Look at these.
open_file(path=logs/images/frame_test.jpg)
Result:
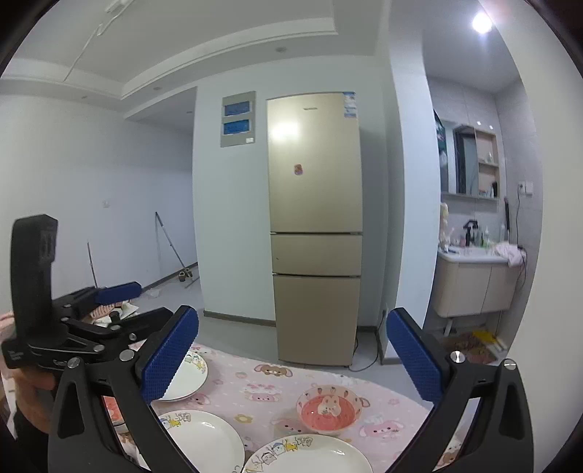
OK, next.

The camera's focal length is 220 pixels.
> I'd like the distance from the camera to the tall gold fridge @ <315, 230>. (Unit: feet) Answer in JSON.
{"estimate_ft": 4.0}
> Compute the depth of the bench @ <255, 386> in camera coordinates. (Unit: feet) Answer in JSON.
{"estimate_ft": 1.5}
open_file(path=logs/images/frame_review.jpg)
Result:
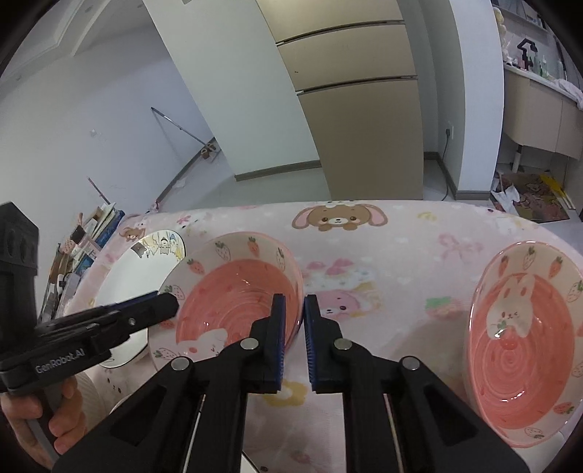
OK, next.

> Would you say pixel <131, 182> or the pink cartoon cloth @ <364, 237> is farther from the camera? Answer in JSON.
{"estimate": "pixel <131, 182>"}
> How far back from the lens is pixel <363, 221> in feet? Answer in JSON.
{"estimate_ft": 0.7}
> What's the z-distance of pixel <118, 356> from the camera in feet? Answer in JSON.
{"estimate_ft": 0.6}
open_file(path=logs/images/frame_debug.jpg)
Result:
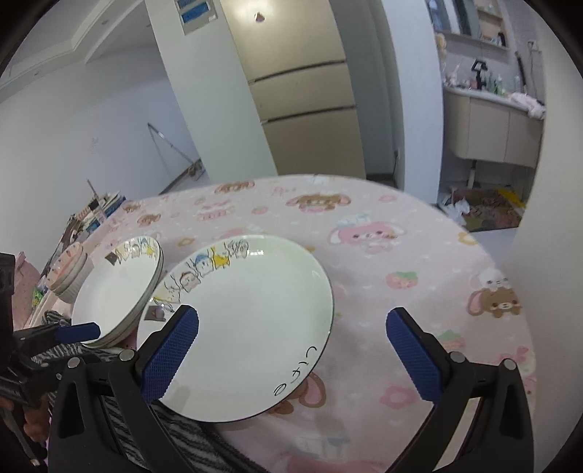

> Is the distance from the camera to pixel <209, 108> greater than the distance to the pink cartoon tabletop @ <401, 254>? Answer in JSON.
{"estimate": true}
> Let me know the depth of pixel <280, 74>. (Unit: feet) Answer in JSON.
{"estimate_ft": 2.9}
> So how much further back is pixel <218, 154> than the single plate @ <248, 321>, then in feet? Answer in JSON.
{"estimate_ft": 5.5}
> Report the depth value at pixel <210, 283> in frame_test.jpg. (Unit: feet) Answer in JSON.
{"estimate_ft": 6.9}
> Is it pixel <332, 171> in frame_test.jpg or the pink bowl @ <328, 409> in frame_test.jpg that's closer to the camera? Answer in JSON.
{"estimate": "pink bowl @ <328, 409> in frame_test.jpg"}
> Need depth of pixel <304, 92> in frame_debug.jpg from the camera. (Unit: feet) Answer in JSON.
{"estimate_ft": 3.1}
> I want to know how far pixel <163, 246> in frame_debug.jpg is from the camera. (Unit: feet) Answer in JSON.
{"estimate_ft": 1.2}
